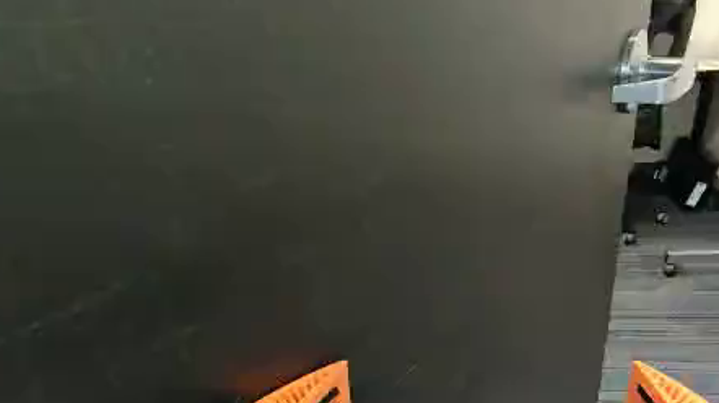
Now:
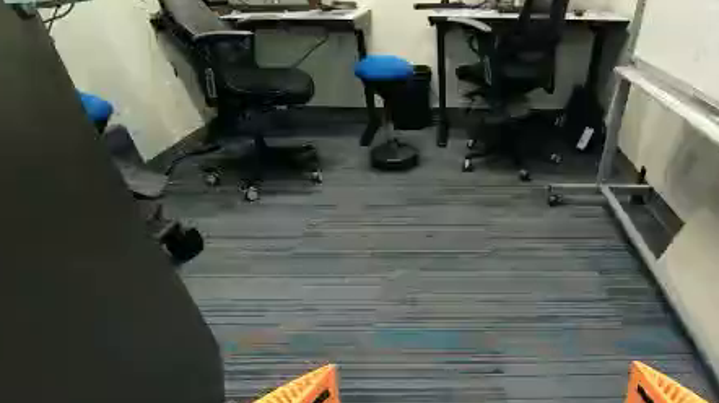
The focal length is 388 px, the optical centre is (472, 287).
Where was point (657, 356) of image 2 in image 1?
out of view
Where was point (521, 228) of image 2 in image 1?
[638, 304]
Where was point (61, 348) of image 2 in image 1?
out of view
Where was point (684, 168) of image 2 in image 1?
out of view
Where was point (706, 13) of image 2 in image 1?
out of view
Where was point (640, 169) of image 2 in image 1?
out of view
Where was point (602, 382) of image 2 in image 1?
out of view
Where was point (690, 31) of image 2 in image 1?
out of view
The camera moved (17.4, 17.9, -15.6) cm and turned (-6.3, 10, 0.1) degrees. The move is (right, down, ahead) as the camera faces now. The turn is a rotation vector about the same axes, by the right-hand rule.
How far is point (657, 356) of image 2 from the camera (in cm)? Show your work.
In image 1: out of view, so can't triangulate
Depth by eye ~ 132.4 cm
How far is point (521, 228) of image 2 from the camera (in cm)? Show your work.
In image 1: (638, 304)
Lens distortion: small
With the camera's turn undone = (638, 304) rotated by (6.3, -10, -0.1) degrees = (563, 261)
Parallax in x = 563 - 521 = 42 px
Pixels from centre = 563 - 472 = 91 px
Depth = (focal length * move right - pixels from centre * move ahead) / parallax = (388 * 17.4 - 91 * (-15.6)) / 42 = (6751.2 - (-1419.6)) / 42 = 8170.8 / 42 = 194.5 cm
